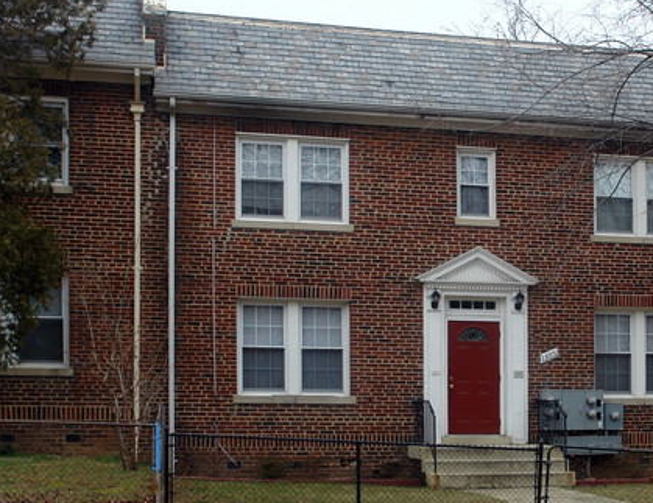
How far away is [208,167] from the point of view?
19.9m

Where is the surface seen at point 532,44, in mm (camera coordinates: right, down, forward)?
(3464, -3501, 20505)

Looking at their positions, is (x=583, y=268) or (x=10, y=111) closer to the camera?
(x=10, y=111)

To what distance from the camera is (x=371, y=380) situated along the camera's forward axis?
20.1 m

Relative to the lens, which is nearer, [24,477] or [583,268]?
[24,477]

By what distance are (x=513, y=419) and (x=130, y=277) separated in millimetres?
6654

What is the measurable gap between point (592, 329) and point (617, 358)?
788 millimetres

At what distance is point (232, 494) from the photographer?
15.5 m

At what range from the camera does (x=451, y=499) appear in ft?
52.9

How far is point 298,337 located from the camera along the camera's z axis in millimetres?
20181

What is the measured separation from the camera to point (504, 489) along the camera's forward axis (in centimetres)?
1835

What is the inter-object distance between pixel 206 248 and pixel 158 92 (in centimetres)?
255

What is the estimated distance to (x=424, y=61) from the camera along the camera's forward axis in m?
21.4

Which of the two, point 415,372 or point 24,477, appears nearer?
point 24,477

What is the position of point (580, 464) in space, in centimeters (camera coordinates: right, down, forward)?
(423, 358, 2021)

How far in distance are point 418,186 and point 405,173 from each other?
0.29 meters

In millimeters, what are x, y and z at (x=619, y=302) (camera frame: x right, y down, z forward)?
(5072, 895, 20915)

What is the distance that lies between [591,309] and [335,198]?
4.80 meters

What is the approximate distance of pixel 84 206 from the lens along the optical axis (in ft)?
64.2

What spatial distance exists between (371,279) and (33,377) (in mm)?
5433

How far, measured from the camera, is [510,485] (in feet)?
61.3
